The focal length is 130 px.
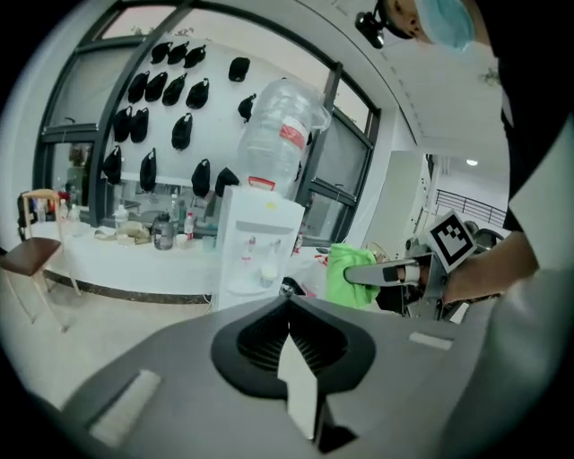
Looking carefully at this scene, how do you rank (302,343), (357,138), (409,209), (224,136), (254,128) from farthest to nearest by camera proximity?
(357,138) > (409,209) > (224,136) > (254,128) > (302,343)

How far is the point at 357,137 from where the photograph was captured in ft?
4.493

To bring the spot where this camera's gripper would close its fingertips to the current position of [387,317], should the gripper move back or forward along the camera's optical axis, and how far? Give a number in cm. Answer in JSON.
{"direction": "back", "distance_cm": 5.3}

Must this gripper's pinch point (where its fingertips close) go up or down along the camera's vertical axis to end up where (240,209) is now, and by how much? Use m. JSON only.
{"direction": "up", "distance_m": 0.114}

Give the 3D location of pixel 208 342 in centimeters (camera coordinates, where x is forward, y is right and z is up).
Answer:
(4.5, -3.5, -5.2)

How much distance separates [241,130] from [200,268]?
1.014 m

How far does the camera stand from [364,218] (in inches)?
62.88

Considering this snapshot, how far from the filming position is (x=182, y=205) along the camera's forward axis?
33.15 inches

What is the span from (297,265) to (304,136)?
0.962m

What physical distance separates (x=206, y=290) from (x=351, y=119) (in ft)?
7.454

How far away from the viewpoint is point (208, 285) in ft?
2.561

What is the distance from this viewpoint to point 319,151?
1.153m

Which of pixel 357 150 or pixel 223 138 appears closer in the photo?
pixel 223 138

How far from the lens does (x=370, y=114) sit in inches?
57.25

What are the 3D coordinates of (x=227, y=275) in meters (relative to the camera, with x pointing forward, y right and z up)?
(0.474, -0.228, -0.181)

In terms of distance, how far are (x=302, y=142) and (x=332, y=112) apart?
107.5cm

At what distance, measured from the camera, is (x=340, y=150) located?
1.309 metres

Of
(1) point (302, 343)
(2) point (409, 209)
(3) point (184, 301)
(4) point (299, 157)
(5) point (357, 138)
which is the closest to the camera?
(1) point (302, 343)

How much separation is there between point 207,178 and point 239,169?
0.518m

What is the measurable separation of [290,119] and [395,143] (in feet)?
6.146

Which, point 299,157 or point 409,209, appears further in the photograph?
point 409,209

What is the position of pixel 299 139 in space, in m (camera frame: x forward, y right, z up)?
(0.471, 0.045, 0.348)

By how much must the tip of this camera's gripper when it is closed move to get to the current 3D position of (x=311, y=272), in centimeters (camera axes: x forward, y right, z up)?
(89.4, 17.8, -28.5)

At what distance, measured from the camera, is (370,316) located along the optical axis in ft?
0.203

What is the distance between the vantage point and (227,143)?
855 mm

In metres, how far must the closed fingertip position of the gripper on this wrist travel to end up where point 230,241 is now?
0.383
